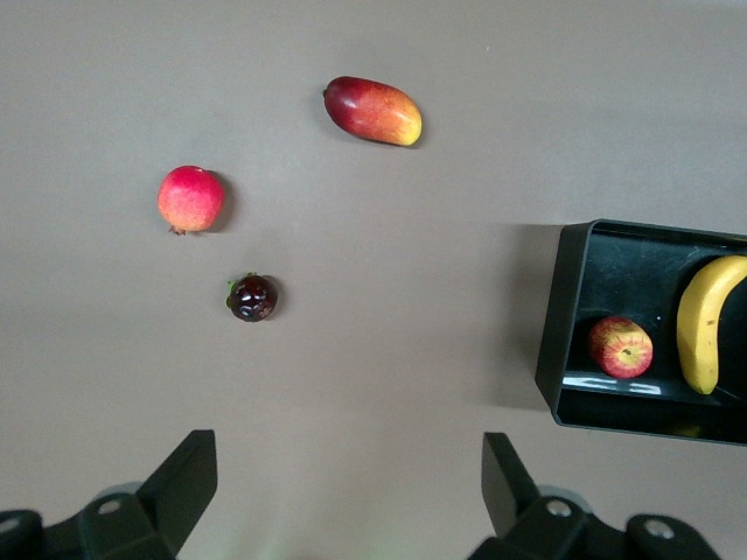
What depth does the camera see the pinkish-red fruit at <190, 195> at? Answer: 52.4 cm
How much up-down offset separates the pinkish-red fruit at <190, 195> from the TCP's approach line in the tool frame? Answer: up 13.4 cm
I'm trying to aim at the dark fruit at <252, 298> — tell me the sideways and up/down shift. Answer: left 14.6 cm and up 1.1 cm
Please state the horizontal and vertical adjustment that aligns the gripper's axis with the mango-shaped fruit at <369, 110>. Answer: right 0.1 cm and up 23.0 cm
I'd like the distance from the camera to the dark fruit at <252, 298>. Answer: 56.4 cm
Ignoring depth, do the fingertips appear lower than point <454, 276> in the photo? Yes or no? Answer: yes
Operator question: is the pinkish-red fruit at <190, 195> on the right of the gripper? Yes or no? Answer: no
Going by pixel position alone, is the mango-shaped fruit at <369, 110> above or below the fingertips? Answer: above
